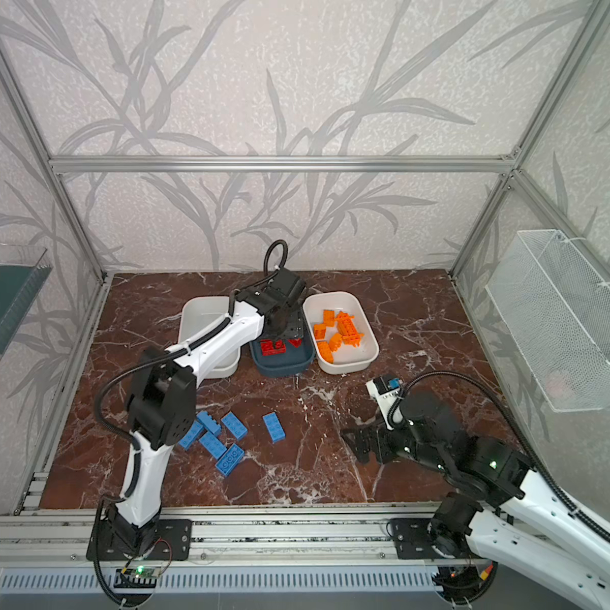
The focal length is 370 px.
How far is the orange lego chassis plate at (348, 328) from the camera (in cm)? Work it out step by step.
Opposite edges: (338, 311), (357, 346)
Actual size ≈ 11.1 cm
Size in the image = sqrt((357 - 338)^2 + (346 - 311)^2) = 40 px
Depth = focal length * actual size / size in the image = 370 * 11.1 / 40 = 102.7 cm
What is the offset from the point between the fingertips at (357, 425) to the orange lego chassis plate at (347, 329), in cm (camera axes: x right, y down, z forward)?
4.5, -17.6, 28.4
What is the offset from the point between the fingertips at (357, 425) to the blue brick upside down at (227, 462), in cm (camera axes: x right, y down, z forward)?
-26.7, 10.8, 8.3
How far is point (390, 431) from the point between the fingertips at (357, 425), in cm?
10.4
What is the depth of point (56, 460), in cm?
86.0
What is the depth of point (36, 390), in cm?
94.2
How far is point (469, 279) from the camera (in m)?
1.209
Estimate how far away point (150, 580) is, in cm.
73.4
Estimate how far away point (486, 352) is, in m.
1.087
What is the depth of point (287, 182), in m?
1.029
